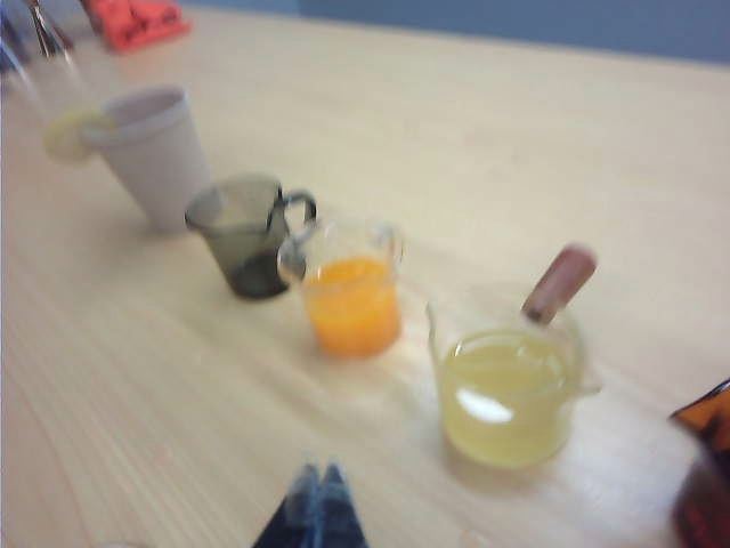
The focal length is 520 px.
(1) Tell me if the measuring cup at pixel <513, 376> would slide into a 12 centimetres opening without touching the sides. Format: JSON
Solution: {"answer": true}
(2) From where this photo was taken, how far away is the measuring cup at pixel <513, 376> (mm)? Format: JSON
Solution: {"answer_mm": 251}
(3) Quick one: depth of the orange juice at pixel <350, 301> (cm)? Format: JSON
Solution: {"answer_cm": 25}
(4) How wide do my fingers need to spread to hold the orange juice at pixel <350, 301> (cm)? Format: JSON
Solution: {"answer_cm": 5}
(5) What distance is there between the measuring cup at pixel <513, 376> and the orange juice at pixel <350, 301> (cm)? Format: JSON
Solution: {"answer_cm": 9}
